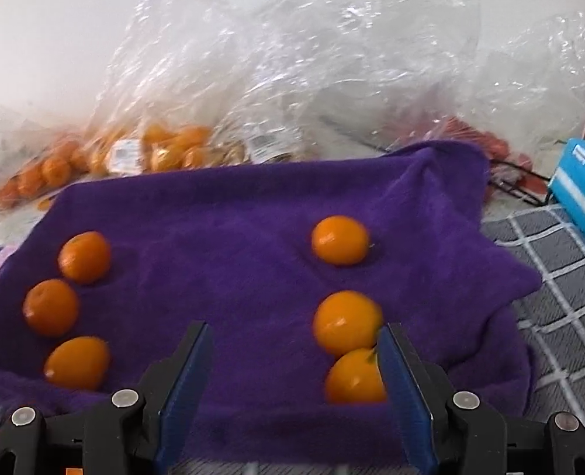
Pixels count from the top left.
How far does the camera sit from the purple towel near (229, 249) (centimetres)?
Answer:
25.9 cm
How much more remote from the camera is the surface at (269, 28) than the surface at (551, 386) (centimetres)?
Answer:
18.0 cm
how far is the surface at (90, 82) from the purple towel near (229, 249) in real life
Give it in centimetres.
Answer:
34.9 cm
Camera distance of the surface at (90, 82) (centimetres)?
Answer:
40.2 cm
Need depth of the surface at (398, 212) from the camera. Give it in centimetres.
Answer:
26.1 cm
